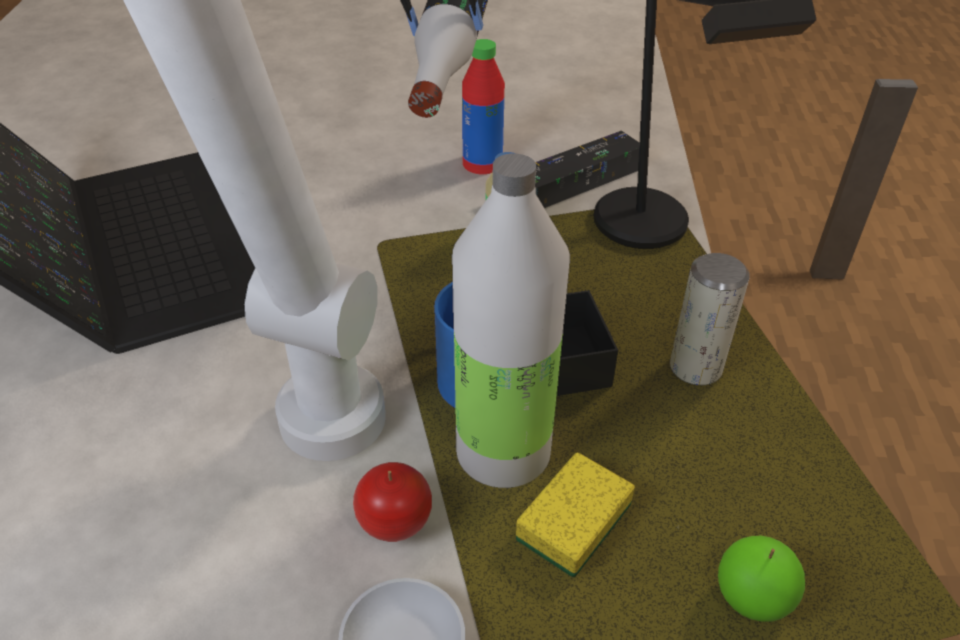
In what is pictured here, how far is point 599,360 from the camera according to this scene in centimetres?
82.8

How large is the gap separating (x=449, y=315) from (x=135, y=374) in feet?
1.075

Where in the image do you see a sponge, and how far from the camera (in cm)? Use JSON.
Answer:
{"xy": [574, 514], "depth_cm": 71.5}

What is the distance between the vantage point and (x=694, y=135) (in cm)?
272.4

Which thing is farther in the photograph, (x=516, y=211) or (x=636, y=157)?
(x=636, y=157)

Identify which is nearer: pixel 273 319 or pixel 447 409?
pixel 273 319

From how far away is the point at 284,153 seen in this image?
22.04 inches

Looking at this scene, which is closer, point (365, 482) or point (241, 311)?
point (365, 482)

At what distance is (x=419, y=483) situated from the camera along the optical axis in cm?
70.9

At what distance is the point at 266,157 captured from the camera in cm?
54.7

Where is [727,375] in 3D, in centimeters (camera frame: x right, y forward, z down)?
(25.3, 87.3, 5.7)

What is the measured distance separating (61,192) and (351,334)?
546 mm

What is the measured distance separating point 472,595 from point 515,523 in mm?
78

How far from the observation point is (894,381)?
1.944 meters

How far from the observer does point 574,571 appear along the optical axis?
0.697 metres

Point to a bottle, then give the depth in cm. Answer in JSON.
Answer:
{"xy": [508, 329], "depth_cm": 63.6}

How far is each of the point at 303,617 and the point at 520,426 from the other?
0.756 ft

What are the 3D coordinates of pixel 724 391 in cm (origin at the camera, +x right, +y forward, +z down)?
(24.5, 85.6, 7.2)

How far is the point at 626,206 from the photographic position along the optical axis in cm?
105.7
